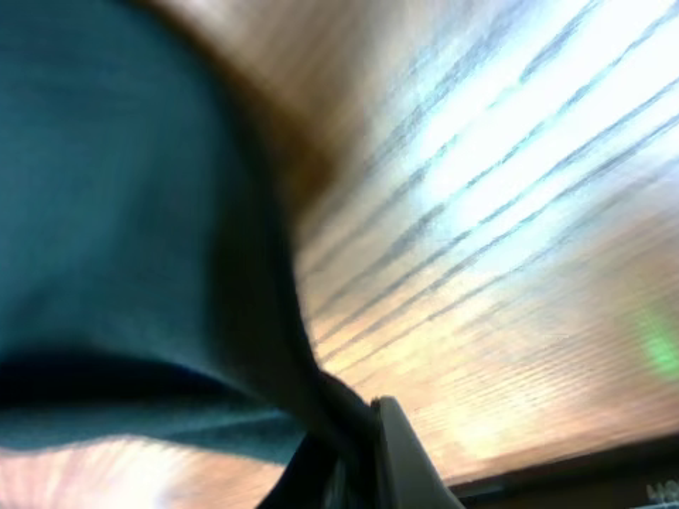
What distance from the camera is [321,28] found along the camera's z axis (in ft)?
0.273

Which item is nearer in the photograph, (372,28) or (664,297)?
(372,28)

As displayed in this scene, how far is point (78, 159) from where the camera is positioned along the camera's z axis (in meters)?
0.113

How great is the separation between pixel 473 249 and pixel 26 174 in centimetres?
11.6

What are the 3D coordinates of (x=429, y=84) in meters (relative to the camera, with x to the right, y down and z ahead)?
(0.018, -0.033, 0.089)

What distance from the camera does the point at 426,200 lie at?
0.361 ft

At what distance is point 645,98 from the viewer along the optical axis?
8.5cm

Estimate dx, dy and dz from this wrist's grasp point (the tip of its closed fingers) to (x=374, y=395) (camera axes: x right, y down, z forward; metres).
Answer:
(0.010, 0.023, 0.092)

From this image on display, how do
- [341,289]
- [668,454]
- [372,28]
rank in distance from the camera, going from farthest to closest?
[668,454] > [341,289] > [372,28]

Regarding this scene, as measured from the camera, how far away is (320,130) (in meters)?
0.099

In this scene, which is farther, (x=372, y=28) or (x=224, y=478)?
(x=224, y=478)

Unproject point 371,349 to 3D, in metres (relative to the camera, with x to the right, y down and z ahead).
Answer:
(0.011, 0.034, 0.162)

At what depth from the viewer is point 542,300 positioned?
0.133 metres

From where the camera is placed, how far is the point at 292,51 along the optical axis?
87mm

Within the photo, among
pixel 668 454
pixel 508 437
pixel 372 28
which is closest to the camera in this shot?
pixel 372 28

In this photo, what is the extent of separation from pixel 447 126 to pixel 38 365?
0.187m

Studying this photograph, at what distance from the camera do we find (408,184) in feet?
0.351

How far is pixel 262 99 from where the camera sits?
0.313ft

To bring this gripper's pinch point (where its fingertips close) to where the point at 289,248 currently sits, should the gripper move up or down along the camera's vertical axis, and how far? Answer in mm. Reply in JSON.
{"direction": "up", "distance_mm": 36}

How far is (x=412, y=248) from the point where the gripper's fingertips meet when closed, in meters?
0.048

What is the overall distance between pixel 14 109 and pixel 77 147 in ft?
0.046

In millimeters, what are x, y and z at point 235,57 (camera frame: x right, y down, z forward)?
(-20, -38, 89)

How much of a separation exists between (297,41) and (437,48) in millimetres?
26

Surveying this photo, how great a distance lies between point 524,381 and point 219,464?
184 millimetres

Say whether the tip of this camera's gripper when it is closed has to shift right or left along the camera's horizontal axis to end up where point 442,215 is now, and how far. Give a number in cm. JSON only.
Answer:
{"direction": "right", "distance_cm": 2.1}

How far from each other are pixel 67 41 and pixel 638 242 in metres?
0.137
